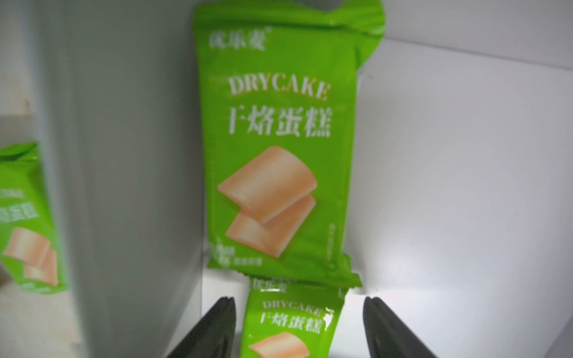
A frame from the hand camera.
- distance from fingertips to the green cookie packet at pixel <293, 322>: 1 cm.
